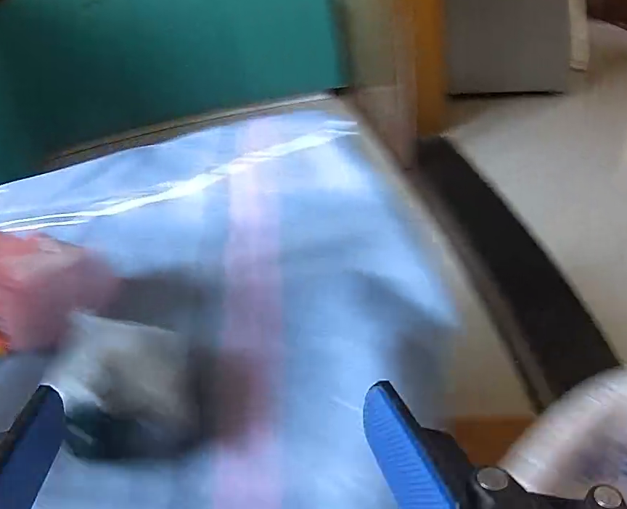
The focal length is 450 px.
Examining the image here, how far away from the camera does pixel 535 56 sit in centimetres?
158.1

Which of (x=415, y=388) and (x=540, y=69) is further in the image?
(x=540, y=69)

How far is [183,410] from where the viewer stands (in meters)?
0.177

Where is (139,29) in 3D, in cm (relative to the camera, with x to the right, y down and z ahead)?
(-60.0, -84.7, 141.1)

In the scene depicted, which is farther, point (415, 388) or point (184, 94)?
point (184, 94)

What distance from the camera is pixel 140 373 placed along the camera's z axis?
171 mm

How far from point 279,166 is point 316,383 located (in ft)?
0.557

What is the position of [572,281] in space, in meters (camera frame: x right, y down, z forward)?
(0.608, 0.055, 0.911)

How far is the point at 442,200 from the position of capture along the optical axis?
3.831 ft

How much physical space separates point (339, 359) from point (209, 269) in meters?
0.108

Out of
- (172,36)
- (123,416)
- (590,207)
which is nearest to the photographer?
(123,416)

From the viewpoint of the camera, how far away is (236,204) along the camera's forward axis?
1.013 ft

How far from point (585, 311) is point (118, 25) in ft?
5.551

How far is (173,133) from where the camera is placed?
5.434ft

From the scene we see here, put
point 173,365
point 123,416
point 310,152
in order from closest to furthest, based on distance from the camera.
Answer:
point 123,416 → point 173,365 → point 310,152

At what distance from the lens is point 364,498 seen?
157mm

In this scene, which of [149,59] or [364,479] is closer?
[364,479]

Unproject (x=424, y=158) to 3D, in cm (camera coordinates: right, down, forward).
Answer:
(34.9, -29.3, 133.5)

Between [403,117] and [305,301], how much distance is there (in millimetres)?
1104

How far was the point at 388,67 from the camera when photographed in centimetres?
123.9

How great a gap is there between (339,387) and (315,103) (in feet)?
5.500

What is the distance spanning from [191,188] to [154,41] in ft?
4.681

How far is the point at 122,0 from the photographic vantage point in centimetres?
132.3
